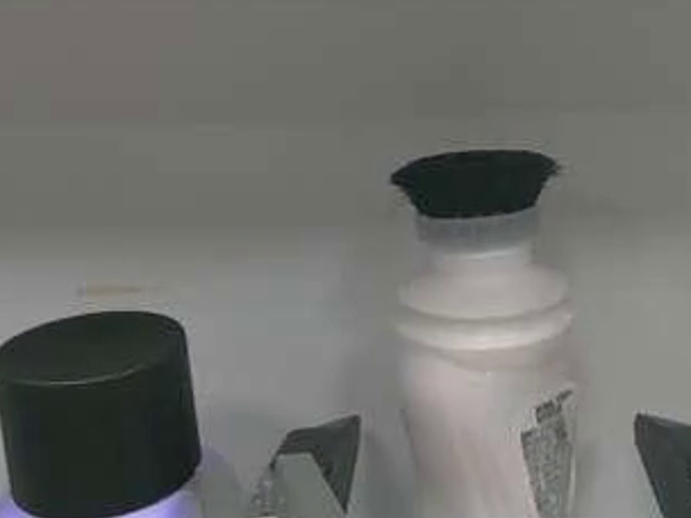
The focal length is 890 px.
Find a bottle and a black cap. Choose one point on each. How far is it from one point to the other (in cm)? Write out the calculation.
Bottle: pixel (483, 323), depth ≈ 18.6 cm
Black cap: pixel (94, 387), depth ≈ 15.0 cm
Difference across the image ≈ 6.7 cm
Depth difference = 18.6 - 15.0 = 3.6 cm
Total distance = √(difference across the image² + depth difference²) = √(6.7² + 3.6²) = 7.6 cm
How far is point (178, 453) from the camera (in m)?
0.164
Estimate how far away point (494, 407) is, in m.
0.187
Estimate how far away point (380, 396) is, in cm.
23.5
